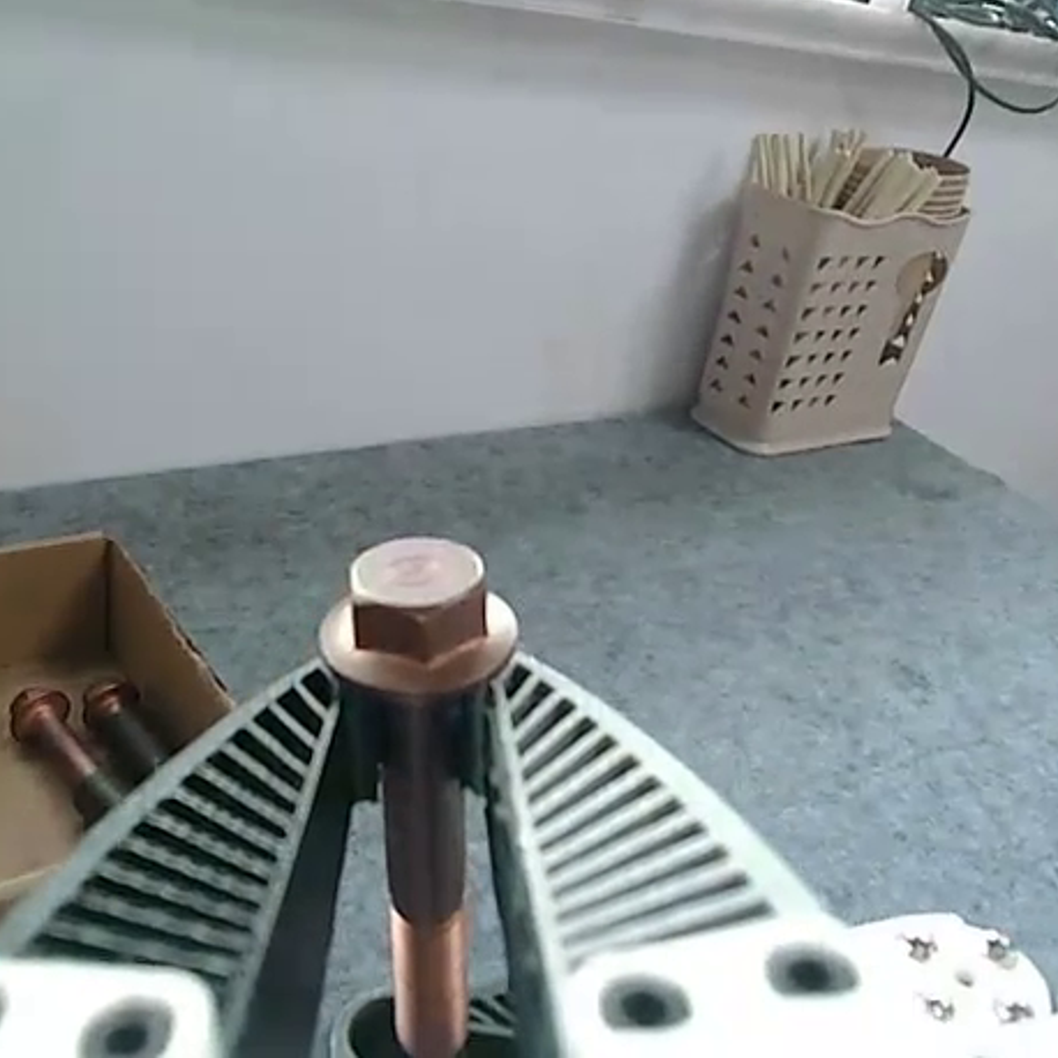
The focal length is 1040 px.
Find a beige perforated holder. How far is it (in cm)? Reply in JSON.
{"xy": [832, 294], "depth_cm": 62.8}
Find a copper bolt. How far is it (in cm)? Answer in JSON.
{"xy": [42, 710], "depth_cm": 34.9}
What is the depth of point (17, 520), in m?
0.47
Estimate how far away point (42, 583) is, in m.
0.38
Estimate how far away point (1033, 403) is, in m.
0.91
